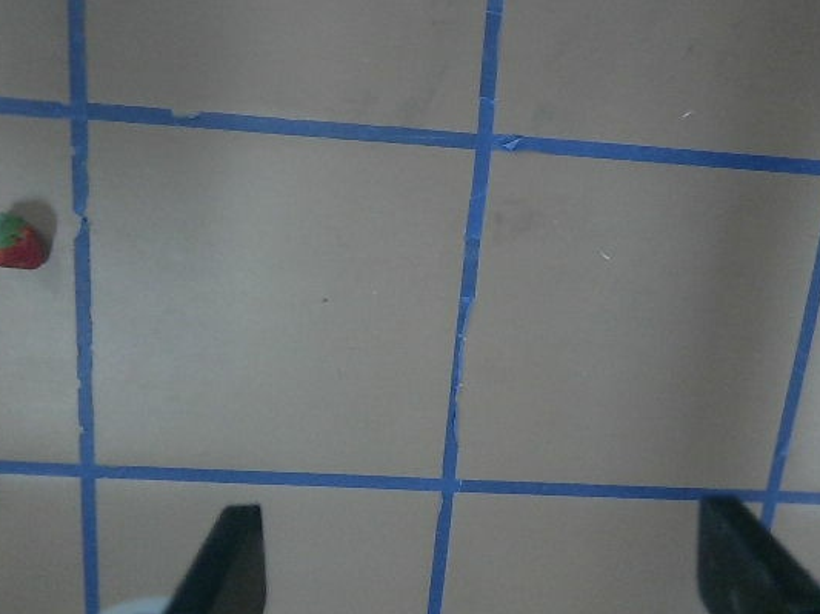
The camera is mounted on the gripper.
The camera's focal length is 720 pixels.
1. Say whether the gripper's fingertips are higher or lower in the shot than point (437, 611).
The gripper's fingertips are higher in the shot.
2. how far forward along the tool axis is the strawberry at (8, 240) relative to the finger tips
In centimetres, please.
About 25.0 centimetres.
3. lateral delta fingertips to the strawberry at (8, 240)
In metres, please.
My estimate is 0.251 metres to the left.
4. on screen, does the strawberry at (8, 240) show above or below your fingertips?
The strawberry at (8, 240) appears above the fingertips in the image.
